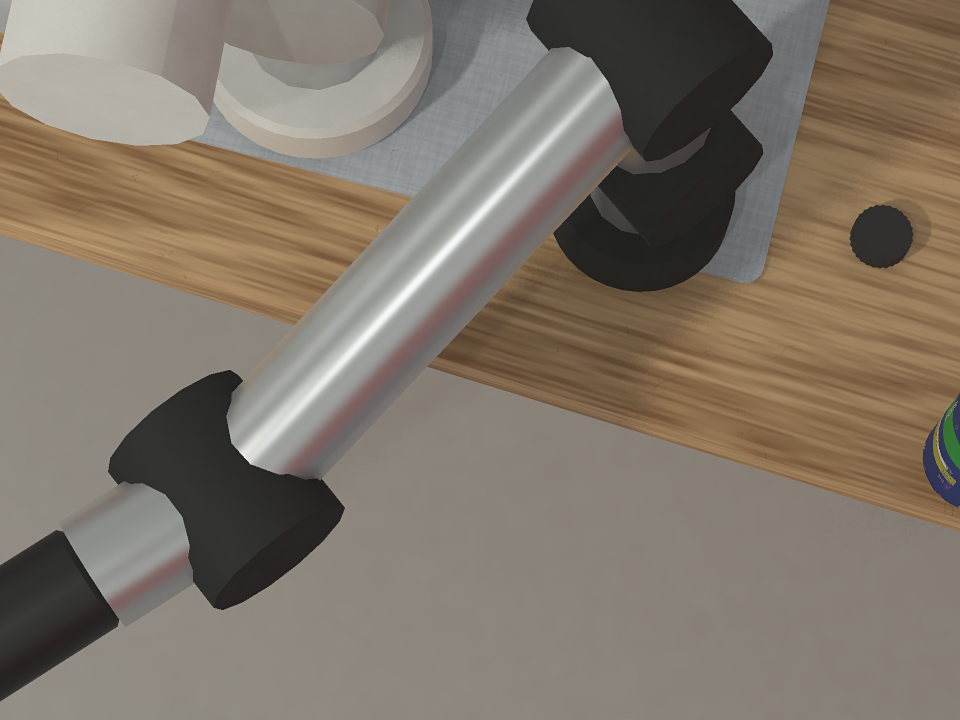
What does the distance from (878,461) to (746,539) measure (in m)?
0.82

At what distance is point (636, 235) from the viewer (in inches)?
48.16

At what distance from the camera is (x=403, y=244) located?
40.61 inches

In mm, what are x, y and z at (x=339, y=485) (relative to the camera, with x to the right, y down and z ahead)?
(-120, 107, 2046)

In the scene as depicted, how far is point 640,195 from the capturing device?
1.14m

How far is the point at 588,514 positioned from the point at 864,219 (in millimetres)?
820

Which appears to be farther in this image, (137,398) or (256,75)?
(137,398)

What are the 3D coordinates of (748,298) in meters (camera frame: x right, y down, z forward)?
(0.141, -0.032, 1.254)

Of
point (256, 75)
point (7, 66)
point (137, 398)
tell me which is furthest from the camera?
point (137, 398)

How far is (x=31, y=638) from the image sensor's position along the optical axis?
1.04 m

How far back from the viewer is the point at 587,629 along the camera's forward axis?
79.26 inches

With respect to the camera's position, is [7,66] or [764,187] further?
[764,187]

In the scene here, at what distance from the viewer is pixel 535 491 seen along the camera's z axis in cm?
204.8

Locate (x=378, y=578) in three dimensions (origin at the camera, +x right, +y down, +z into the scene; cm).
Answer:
(-8.6, 18.5, 202.3)

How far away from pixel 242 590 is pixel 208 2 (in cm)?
26.0

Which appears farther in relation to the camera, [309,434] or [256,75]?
[256,75]

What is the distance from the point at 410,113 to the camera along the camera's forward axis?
4.181 ft

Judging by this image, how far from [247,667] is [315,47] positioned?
94.3 cm

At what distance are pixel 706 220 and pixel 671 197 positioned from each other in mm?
97

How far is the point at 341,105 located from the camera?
4.073 ft

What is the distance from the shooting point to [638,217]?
1152 mm

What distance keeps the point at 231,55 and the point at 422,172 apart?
118 millimetres

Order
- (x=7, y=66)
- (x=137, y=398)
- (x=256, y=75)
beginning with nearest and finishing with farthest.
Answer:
1. (x=7, y=66)
2. (x=256, y=75)
3. (x=137, y=398)
